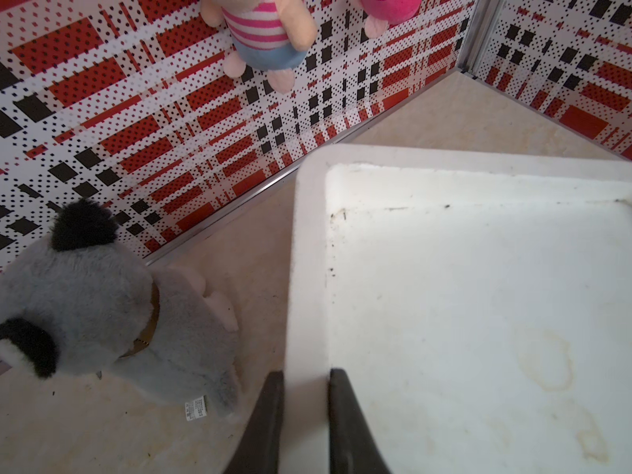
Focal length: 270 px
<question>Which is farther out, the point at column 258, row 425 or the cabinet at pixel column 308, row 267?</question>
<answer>The cabinet at pixel column 308, row 267.</answer>
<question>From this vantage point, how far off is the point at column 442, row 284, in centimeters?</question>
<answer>14.0 centimeters.</answer>
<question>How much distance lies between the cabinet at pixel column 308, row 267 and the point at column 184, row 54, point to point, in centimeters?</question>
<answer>32.9 centimeters.</answer>
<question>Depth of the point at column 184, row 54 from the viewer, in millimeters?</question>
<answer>305 millimeters.</answer>
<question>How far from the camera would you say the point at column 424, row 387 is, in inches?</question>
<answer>4.6 inches.</answer>
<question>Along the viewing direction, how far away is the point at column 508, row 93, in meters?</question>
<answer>0.626 meters.</answer>
